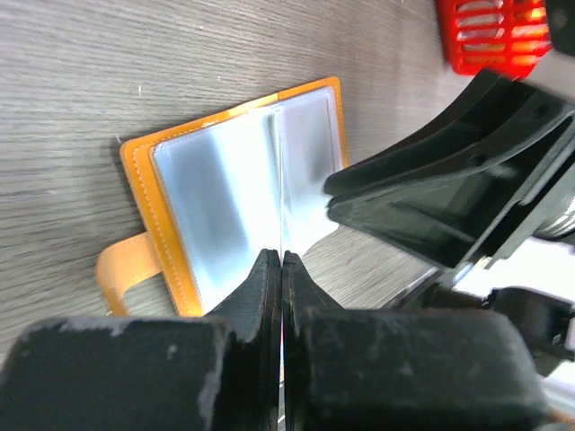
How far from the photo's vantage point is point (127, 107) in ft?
0.474

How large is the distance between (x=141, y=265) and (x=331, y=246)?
0.156 meters

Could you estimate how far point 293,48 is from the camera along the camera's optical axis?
0.695 ft

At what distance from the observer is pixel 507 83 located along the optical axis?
0.626 ft

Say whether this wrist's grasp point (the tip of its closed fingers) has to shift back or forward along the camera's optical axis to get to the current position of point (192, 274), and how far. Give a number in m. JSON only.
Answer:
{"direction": "forward", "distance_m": 0.025}

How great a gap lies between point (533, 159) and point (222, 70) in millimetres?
156

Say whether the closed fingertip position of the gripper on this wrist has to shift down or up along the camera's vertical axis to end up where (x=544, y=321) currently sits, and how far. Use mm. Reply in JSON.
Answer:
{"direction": "down", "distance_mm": 88}

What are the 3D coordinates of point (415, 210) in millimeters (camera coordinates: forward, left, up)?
(194, -70, 4)

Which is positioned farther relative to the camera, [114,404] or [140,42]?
[140,42]

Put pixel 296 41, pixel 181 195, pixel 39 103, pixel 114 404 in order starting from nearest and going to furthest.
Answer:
pixel 114 404
pixel 39 103
pixel 181 195
pixel 296 41

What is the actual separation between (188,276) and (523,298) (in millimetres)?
374

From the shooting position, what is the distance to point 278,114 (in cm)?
20.6

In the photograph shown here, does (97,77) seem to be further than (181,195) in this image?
No

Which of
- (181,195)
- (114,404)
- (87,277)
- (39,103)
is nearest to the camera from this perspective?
(114,404)

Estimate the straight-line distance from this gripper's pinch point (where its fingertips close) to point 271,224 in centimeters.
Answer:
6.8

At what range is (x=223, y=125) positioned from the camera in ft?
0.585

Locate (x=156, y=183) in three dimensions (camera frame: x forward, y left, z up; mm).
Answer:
(154, 58, 15)

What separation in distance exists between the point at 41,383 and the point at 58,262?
0.407 ft

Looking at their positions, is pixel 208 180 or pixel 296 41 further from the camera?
pixel 296 41

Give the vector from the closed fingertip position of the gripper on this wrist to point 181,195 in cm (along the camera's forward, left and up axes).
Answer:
(1.5, 4.7, 2.9)

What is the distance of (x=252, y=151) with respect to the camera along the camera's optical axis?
0.194 meters

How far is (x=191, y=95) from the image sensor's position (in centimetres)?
16.6

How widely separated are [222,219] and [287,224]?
5.6 cm

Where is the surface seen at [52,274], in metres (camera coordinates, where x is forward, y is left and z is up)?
(0.133, 0.090, -0.022)

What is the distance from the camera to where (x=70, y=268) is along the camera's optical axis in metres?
0.138

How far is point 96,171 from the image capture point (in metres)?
0.140
